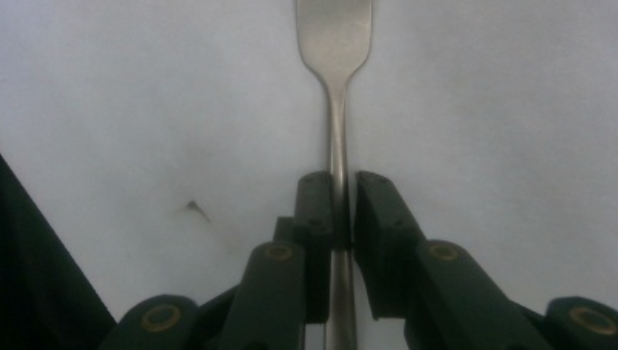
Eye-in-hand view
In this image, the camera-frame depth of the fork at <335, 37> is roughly 9 cm.
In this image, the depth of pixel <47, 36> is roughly 11 cm.
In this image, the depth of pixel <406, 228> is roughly 7 cm.
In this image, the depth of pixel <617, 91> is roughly 11 cm.
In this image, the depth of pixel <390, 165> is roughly 11 cm.
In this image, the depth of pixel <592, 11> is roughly 11 cm.
